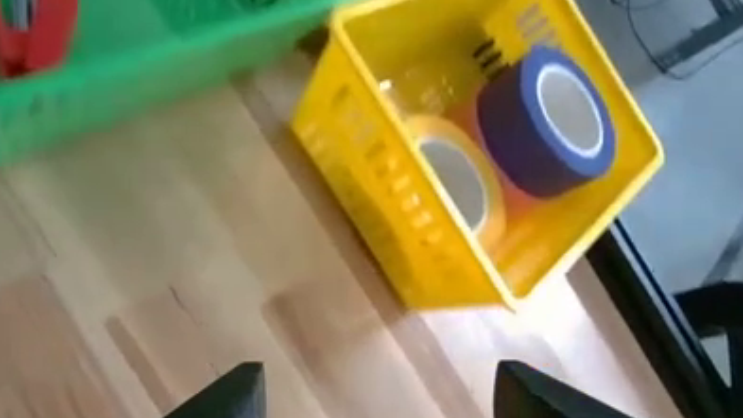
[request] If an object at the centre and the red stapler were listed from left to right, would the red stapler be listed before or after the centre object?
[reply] Before
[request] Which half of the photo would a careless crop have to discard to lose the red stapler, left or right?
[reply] Left
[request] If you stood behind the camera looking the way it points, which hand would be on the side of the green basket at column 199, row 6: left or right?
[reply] Left
